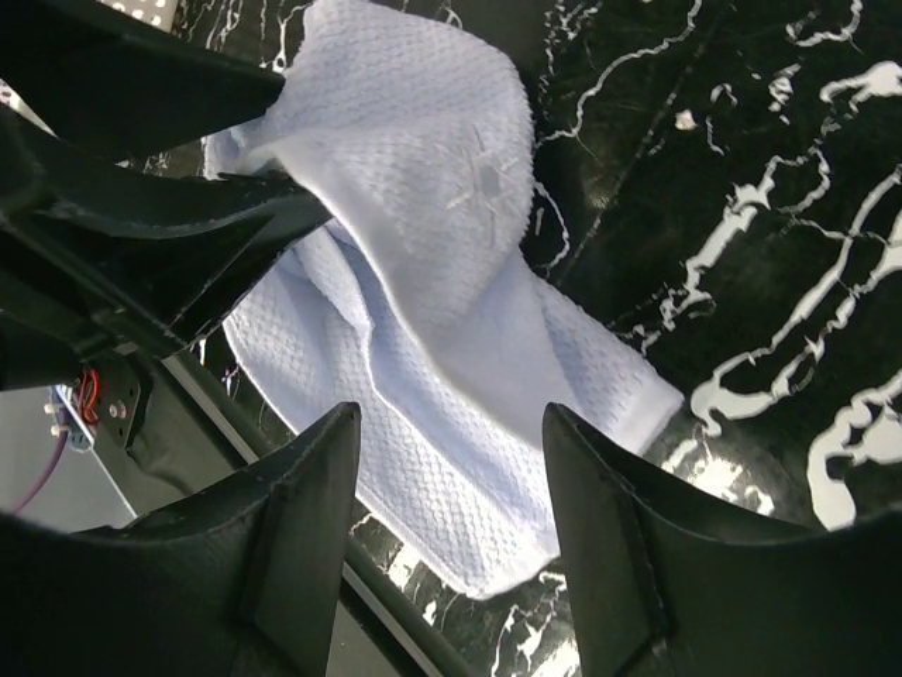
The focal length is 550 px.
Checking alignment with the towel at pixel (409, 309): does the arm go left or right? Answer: Left
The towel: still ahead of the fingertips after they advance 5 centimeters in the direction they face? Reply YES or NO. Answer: NO
